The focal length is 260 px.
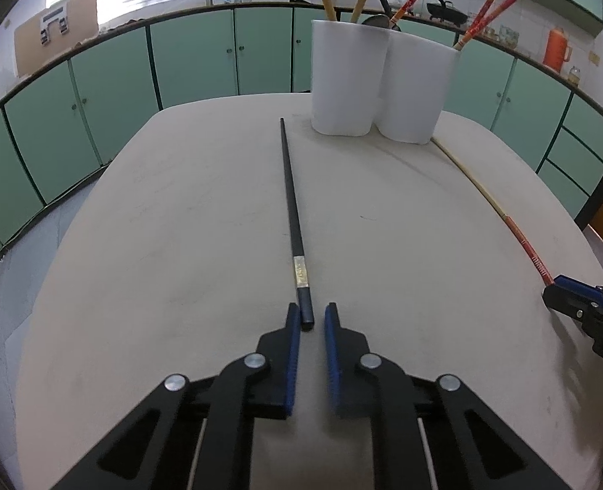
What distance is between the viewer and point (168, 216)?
0.559ft

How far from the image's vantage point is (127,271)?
0.454 ft

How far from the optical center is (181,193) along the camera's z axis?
18.7cm

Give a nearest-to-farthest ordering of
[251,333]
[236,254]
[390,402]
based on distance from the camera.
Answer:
1. [390,402]
2. [251,333]
3. [236,254]

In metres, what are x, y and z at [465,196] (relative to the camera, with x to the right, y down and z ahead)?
(0.146, -0.045, 0.195)

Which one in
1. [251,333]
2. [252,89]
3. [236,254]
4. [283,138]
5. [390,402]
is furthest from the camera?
[252,89]

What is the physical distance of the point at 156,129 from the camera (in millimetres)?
279

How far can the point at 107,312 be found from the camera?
4.69 inches

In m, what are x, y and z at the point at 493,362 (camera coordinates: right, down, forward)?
(0.104, 0.064, 0.101)

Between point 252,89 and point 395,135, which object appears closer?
point 395,135

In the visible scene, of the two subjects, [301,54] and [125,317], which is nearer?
[125,317]

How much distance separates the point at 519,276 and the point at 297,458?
184mm

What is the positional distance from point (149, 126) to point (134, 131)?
1199mm

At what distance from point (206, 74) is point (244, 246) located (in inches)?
59.09

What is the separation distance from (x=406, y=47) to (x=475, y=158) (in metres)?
0.159

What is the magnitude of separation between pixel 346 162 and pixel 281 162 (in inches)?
2.24

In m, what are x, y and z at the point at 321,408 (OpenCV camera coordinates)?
(0.008, 0.070, 0.095)

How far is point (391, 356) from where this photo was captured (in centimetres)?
11.0

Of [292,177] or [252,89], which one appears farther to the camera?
[252,89]

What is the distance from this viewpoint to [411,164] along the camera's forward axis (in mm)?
223

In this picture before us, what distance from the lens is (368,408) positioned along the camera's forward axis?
0.063m

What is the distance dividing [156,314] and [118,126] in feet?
4.780

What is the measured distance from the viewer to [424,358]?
107 mm
